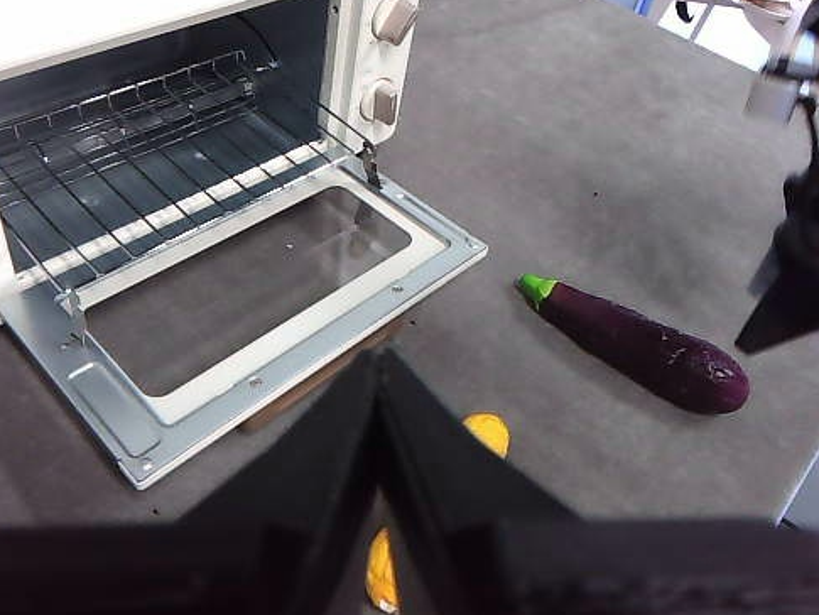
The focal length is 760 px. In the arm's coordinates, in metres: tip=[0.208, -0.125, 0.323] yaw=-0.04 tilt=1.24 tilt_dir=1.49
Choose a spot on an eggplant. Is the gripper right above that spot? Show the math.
Eggplant: at (642, 343)
Going straight down, the gripper lands: below the image
Error right in the image ≈ 0.213 m
Error up in the image ≈ 0.278 m
Image right, in the arm's axes = (cos(yaw), sin(yaw)) = (cos(-0.04), sin(-0.04)) = (0.999, -0.040)
Image up, in the arm's axes = (-sin(yaw), cos(yaw)) = (0.040, 0.999)
Move = error right × image right + error up × image up = 0.213 × (0.999, -0.040) + 0.278 × (0.040, 0.999) = (0.224, 0.269) m
Goal = tip + move = (0.208, -0.125) + (0.224, 0.269) = (0.432, 0.144) m
Distance to move = √(0.224² + 0.269²) = 0.350 m
Lined up (within 0.02 m)? 0.350 ≥ 0.02, so no
